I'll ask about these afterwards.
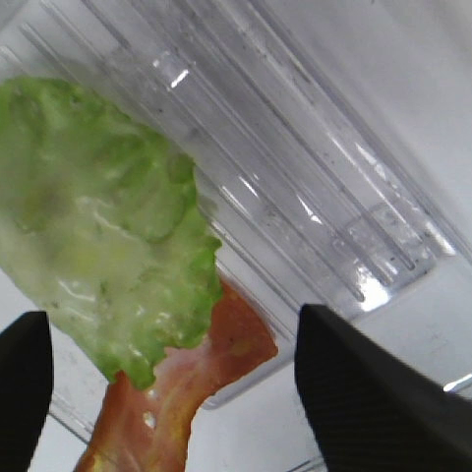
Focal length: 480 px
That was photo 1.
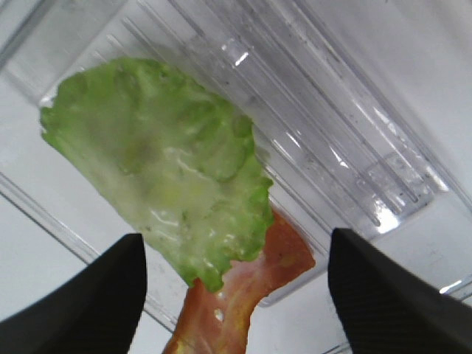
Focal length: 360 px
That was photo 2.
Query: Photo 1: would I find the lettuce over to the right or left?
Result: Left.
